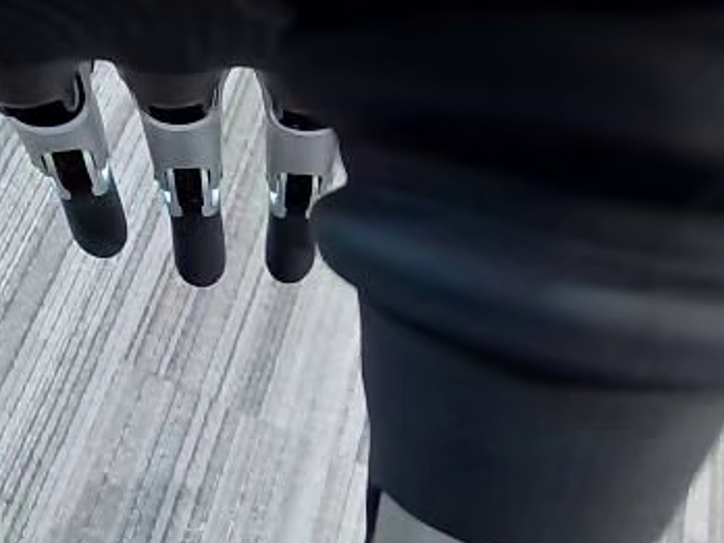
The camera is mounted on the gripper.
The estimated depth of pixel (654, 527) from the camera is 75 mm.
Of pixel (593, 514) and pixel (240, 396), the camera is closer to pixel (593, 514).
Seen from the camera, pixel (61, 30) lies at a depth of 87 mm.
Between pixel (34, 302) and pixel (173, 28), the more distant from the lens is pixel (34, 302).
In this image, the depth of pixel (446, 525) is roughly 62 mm.
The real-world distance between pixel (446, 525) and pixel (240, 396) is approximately 456 mm.
